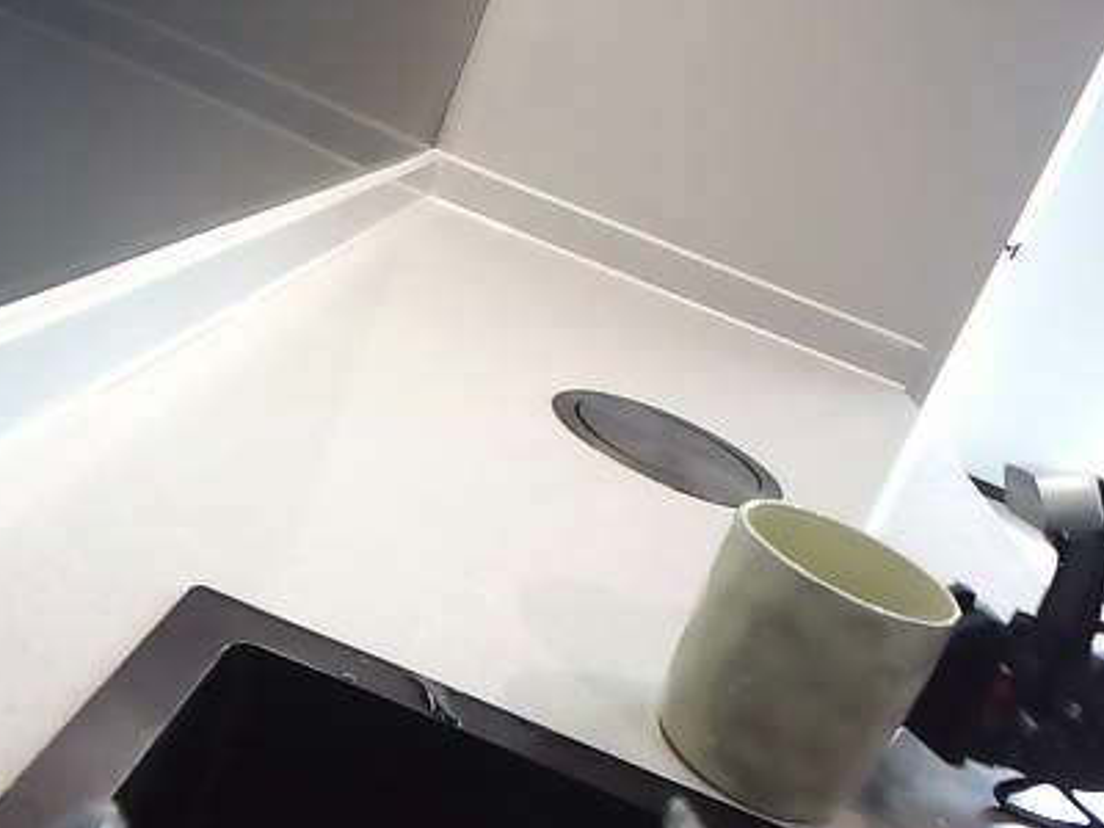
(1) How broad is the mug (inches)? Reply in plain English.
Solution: 3.2 in wide.
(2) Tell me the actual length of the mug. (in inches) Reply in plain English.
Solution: Best guess, 4.6 in.
